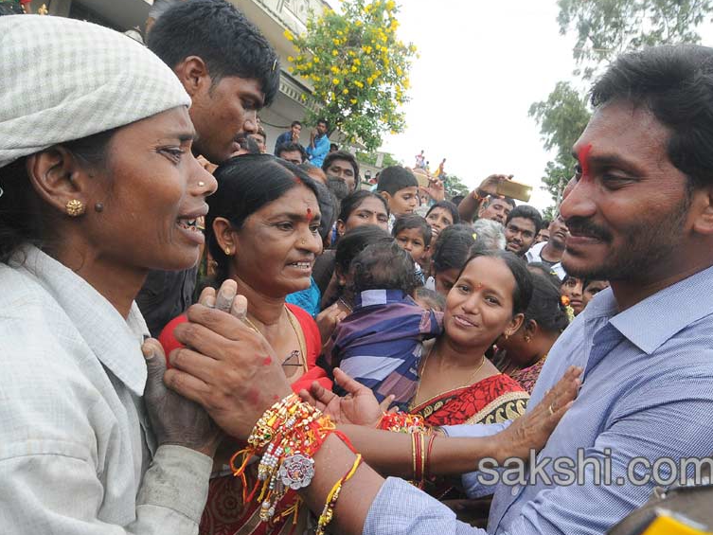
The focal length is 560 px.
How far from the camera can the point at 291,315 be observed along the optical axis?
258 cm

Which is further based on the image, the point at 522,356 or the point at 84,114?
the point at 522,356

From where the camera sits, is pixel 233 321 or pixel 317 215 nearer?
pixel 233 321

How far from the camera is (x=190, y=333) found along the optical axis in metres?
1.46

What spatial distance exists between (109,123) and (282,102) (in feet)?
46.4

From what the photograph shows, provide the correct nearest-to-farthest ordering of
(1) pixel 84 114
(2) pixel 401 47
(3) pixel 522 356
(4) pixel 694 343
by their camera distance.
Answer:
(1) pixel 84 114
(4) pixel 694 343
(3) pixel 522 356
(2) pixel 401 47

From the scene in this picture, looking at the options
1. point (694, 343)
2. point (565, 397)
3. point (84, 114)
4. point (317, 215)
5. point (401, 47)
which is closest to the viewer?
point (84, 114)

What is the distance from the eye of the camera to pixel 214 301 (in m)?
1.57

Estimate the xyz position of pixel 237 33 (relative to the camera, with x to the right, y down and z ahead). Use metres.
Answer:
(-0.60, -1.18, 2.82)

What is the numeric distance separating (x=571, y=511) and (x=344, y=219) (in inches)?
166

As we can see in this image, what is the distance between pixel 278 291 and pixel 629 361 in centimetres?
136

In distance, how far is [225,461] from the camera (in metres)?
1.66

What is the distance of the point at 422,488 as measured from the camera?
7.55ft

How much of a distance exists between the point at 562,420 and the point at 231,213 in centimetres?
155

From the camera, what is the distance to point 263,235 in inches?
94.1

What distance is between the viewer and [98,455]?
1.13 meters

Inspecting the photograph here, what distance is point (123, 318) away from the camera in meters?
1.45

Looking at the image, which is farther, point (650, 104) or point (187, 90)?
point (187, 90)

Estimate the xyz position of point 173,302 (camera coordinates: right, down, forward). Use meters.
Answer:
(-0.82, 0.16, 2.49)

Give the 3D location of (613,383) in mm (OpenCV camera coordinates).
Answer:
(725, 327, 1611)

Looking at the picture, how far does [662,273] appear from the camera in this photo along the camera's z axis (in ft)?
5.75

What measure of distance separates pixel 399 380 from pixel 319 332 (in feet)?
1.51

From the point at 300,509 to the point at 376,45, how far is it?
1047cm
